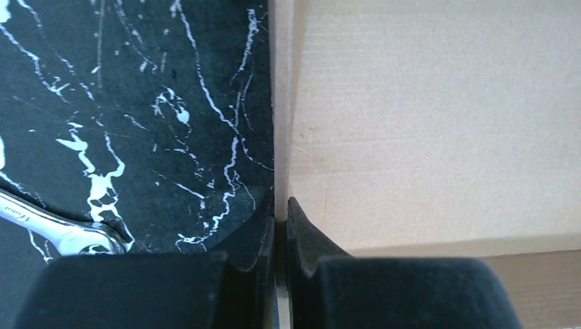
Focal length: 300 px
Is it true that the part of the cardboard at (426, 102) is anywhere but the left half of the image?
yes
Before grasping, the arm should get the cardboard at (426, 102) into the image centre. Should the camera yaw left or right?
right
